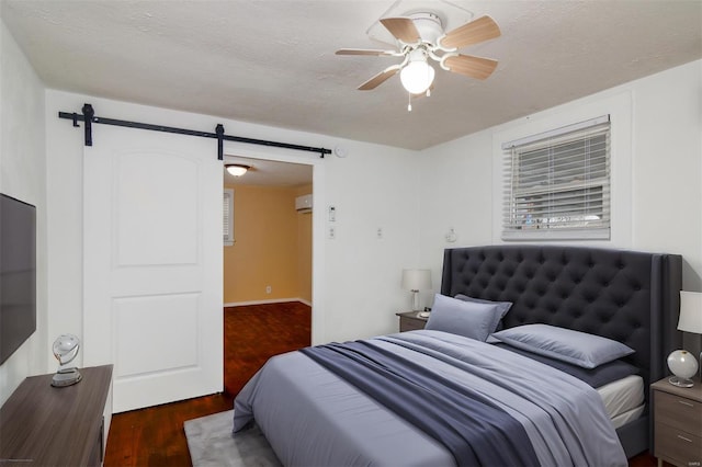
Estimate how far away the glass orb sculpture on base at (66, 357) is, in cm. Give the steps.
Endpoints: (66, 334), (66, 386)
Physical size ≈ 27.8 cm
Apparent size = 386 − 334 = 52 px
Focal length ≈ 380 px
Distance from the camera = focal length × physical size ÷ apparent size = 380 × 27.8 ÷ 52 = 203.2 cm
